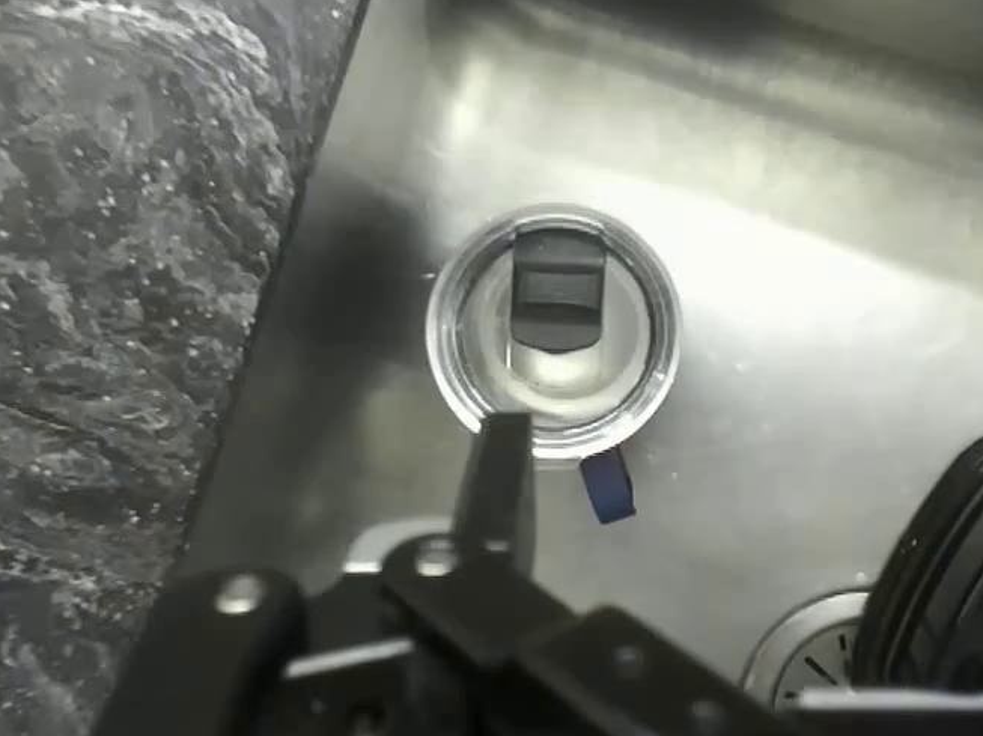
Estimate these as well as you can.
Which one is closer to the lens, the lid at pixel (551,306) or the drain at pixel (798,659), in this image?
The lid
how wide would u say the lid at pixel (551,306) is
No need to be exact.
~3in
